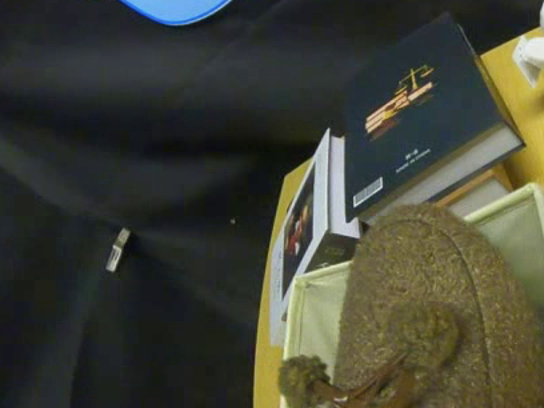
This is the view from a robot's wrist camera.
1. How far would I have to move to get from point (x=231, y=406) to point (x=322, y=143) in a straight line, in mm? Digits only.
719
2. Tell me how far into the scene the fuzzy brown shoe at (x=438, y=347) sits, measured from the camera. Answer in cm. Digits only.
11.9
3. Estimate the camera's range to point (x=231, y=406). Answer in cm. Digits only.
90.7
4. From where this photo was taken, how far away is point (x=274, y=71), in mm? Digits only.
747
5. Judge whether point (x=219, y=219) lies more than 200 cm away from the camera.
no
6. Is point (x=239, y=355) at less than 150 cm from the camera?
yes
